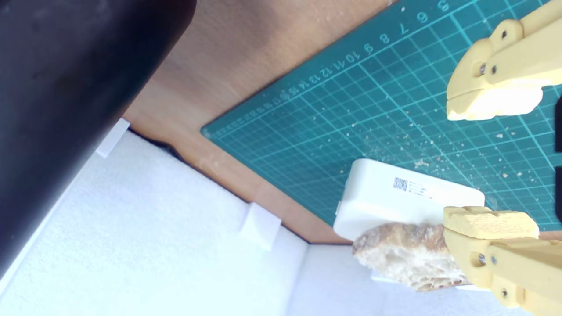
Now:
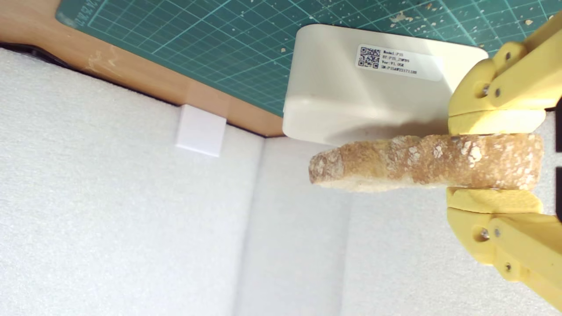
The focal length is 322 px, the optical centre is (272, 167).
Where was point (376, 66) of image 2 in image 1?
[404, 189]
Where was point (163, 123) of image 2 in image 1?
[234, 213]
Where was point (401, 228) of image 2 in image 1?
out of view
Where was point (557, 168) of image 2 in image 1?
hidden
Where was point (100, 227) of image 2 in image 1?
[168, 286]
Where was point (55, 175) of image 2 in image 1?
[151, 236]
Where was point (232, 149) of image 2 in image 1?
[281, 247]
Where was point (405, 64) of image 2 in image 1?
[424, 191]
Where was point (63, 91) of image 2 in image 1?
[176, 177]
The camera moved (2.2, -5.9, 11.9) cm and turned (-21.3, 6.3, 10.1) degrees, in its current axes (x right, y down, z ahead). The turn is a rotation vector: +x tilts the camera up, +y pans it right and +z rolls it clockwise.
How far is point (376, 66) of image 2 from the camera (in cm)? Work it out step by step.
In image 1: (404, 189)
Lens distortion: small
Without the rotation = (404, 189) rotated by (21.3, -6.3, -10.1) degrees = (361, 47)
Shift in y = 47 - 66 = -19 px
Pixels from centre = 47 - 167 = -120 px
Depth = (focal length * move down - pixels from centre * move ahead) / shift = (322 * (-5.9) - (-120) * 11.9) / (-19) = (-1899.8 - (-1428)) / (-19) = -471.8 / (-19) = 24.8 cm
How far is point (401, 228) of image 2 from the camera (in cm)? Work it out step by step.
In image 1: out of view, so can't triangulate
Depth ~ 39.9 cm
